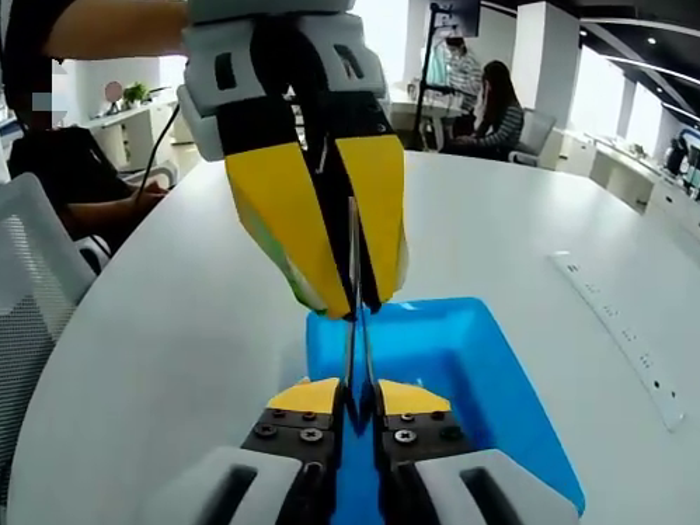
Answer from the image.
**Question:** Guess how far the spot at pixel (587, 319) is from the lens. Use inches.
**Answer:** roughly 9.5in

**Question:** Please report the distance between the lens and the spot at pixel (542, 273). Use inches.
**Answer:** roughly 12.1in

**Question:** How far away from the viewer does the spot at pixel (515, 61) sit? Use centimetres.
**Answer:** roughly 297.4cm

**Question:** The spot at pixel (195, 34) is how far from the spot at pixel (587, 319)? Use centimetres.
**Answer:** roughly 39.3cm

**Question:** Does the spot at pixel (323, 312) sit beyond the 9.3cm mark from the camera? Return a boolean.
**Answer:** false

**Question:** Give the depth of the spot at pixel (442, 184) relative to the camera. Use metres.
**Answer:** roughly 0.511m

